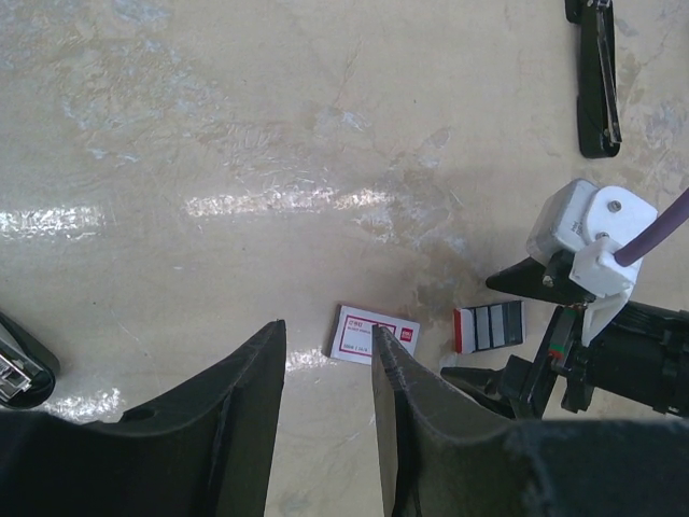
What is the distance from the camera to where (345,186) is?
12.51 inches

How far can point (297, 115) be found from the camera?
30.4 cm

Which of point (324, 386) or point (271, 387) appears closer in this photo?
point (271, 387)

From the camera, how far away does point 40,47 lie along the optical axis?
244mm

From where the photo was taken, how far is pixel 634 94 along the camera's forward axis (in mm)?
447

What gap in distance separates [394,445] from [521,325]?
0.331 metres

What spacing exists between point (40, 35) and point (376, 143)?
0.730ft

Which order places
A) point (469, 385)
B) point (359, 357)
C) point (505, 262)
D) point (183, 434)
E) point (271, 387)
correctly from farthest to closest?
1. point (505, 262)
2. point (359, 357)
3. point (469, 385)
4. point (271, 387)
5. point (183, 434)

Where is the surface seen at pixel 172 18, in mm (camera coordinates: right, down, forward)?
(-117, -159, 271)

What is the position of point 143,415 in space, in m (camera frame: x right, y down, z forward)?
(-0.035, 0.026, 0.069)

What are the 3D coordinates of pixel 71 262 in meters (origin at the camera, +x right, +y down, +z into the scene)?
(-0.168, 0.000, 0.250)

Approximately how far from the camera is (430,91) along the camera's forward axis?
1.140 ft

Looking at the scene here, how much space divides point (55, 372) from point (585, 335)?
0.291m

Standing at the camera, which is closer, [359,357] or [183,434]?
[183,434]

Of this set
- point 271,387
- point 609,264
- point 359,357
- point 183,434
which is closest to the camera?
point 183,434

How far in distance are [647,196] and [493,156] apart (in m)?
0.217

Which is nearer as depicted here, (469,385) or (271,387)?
(271,387)

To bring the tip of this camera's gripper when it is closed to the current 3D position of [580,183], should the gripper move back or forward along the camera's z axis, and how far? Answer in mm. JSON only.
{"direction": "forward", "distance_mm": 51}

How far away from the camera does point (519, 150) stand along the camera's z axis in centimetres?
38.5

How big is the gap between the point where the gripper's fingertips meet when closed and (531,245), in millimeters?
117

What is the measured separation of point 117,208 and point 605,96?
42.4cm

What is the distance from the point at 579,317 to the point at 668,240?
342 millimetres

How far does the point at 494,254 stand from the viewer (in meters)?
0.374

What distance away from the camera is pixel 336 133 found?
315mm

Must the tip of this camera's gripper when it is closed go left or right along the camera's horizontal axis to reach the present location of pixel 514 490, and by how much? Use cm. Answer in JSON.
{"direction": "right", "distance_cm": 2.2}

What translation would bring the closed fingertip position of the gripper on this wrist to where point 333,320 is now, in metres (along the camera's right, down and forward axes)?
(-0.005, 0.019, 0.167)

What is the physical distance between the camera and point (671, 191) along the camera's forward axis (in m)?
0.472
